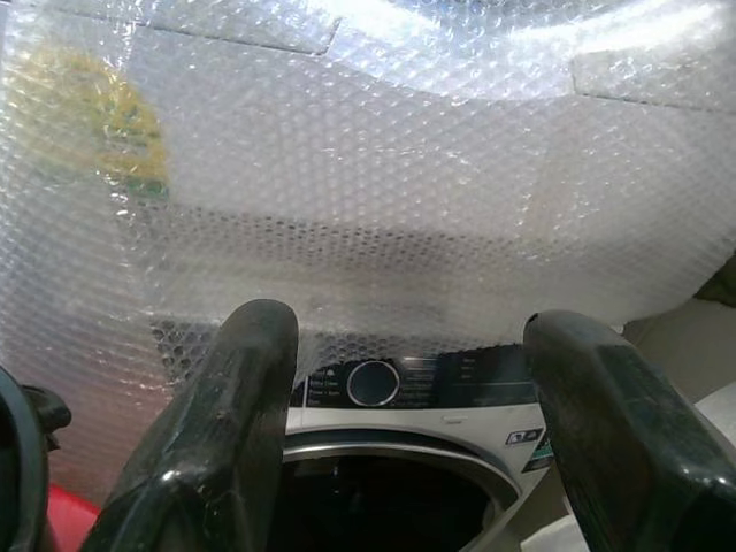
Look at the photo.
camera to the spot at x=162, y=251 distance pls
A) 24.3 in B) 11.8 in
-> B)
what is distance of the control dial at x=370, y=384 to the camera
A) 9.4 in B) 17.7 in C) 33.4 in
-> B)
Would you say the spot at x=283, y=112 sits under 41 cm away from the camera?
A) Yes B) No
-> A)
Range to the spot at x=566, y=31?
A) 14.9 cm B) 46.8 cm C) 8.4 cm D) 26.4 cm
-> D)
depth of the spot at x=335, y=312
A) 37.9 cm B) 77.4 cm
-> A)
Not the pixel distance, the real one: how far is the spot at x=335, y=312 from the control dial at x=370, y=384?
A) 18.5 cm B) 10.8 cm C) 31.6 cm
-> B)
